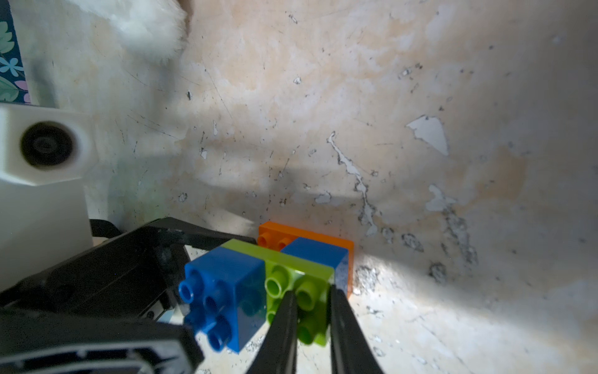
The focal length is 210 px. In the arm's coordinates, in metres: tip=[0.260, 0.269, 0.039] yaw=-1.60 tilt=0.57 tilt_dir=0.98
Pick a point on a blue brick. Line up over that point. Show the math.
Blue brick: pixel (221, 289)
Going straight down, the gripper lands at: (308, 302)
Gap right in the picture ≈ -0.029 m
Gap up in the picture ≈ 0.009 m
Picture right, in the arm's axes = (cos(yaw), sin(yaw)) = (cos(-1.60), sin(-1.60)) = (-0.029, -1.000)
Picture up, in the arm's axes = (-sin(yaw), cos(yaw)) = (1.000, -0.029)
Move = gap right * picture right + gap up * picture up = -0.029 * (-0.029, -1.000) + 0.009 * (1.000, -0.029) = (0.010, 0.029) m
Goal = tip + move = (0.260, 0.269) + (0.010, 0.029) = (0.270, 0.298) m
Length of the move = sqrt(0.010^2 + 0.029^2) = 0.031 m
Already lined up (within 0.02 m)? 0.031 >= 0.02, so no
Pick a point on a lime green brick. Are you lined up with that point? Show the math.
Lime green brick: pixel (302, 275)
Going straight down, the gripper lands at: (308, 302)
Gap right in the picture ≈ 0.001 m
Gap up in the picture ≈ 0.015 m
Picture right, in the arm's axes = (cos(yaw), sin(yaw)) = (cos(-1.60), sin(-1.60)) = (-0.029, -1.000)
Picture up, in the arm's axes = (-sin(yaw), cos(yaw)) = (1.000, -0.029)
Move = gap right * picture right + gap up * picture up = 0.001 * (-0.029, -1.000) + 0.015 * (1.000, -0.029) = (0.015, -0.001) m
Goal = tip + move = (0.260, 0.269) + (0.015, -0.001) = (0.275, 0.268) m
Length of the move = sqrt(0.015^2 + (-0.001)^2) = 0.015 m
Lined up (within 0.02 m)? 0.015 < 0.02, so yes
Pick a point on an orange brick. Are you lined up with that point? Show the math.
Orange brick: pixel (277, 235)
Going straight down, the gripper lands at: (308, 302)
Gap right in the picture ≈ -0.032 m
Gap up in the picture ≈ 0.014 m
Picture right, in the arm's axes = (cos(yaw), sin(yaw)) = (cos(-1.60), sin(-1.60)) = (-0.029, -1.000)
Picture up, in the arm's axes = (-sin(yaw), cos(yaw)) = (1.000, -0.029)
Move = gap right * picture right + gap up * picture up = -0.032 * (-0.029, -1.000) + 0.014 * (1.000, -0.029) = (0.015, 0.032) m
Goal = tip + move = (0.260, 0.269) + (0.015, 0.032) = (0.275, 0.301) m
Length of the move = sqrt(0.015^2 + 0.032^2) = 0.035 m
Lined up (within 0.02 m)? 0.035 >= 0.02, so no
